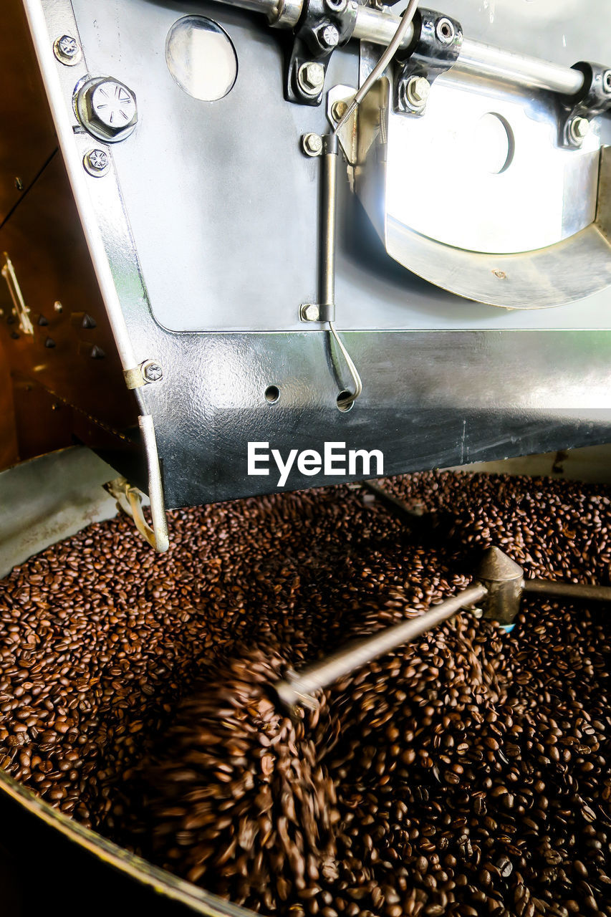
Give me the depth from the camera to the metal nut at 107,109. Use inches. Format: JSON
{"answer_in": 16.3}

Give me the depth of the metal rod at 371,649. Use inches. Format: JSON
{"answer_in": 19.6}

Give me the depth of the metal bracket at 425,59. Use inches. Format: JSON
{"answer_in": 19.5}

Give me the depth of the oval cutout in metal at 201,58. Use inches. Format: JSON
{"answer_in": 17.7}

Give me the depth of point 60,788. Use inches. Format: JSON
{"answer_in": 18.9}

